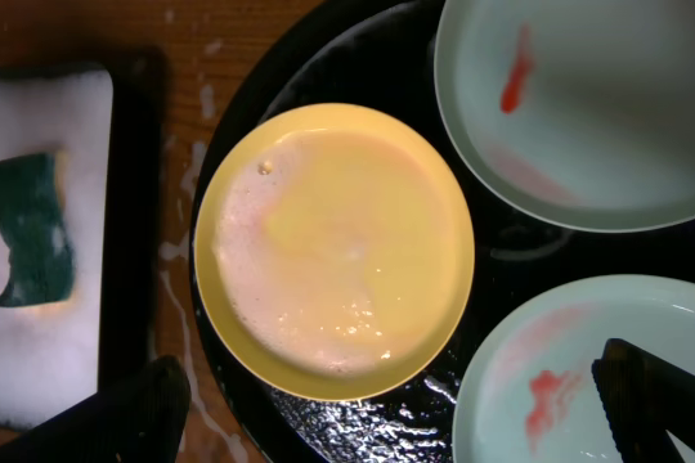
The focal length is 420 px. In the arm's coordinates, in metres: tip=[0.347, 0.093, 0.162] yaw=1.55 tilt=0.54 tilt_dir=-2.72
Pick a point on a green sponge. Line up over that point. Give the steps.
Green sponge: at (19, 193)
Where the gripper would land: (448, 303)
Gap right in the image ~ -0.318 m
Gap up in the image ~ 0.073 m
Image right, in the arm's axes = (cos(yaw), sin(yaw)) = (cos(1.55), sin(1.55)) = (0.021, 1.000)
Image up, in the arm's axes = (-sin(yaw), cos(yaw)) = (-1.000, 0.021)
Move = gap right * image right + gap up * image up = -0.318 * (0.021, 1.000) + 0.073 * (-1.000, 0.021) = (-0.080, -0.316) m
New position = tip + move = (0.347, 0.093) + (-0.080, -0.316) = (0.267, -0.223) m
Distance to move = sqrt((-0.080)**2 + (-0.316)**2) = 0.326 m
Lined up already (within 0.02 m)? 0.326 >= 0.02, so no
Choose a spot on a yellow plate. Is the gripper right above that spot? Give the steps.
Yellow plate: at (346, 117)
Where the gripper would land: (448, 303)
Gap right in the image ~ -0.062 m
Gap up in the image ~ 0.115 m
Image right, in the arm's axes = (cos(yaw), sin(yaw)) = (cos(1.55), sin(1.55)) = (0.021, 1.000)
Image up, in the arm's axes = (-sin(yaw), cos(yaw)) = (-1.000, 0.021)
Move = gap right * image right + gap up * image up = -0.062 * (0.021, 1.000) + 0.115 * (-1.000, 0.021) = (-0.116, -0.060) m
New position = tip + move = (0.347, 0.093) + (-0.116, -0.060) = (0.231, 0.033) m
Distance to move = sqrt((-0.116)**2 + (-0.060)**2) = 0.131 m
Lined up (within 0.02 m)? 0.131 >= 0.02, so no
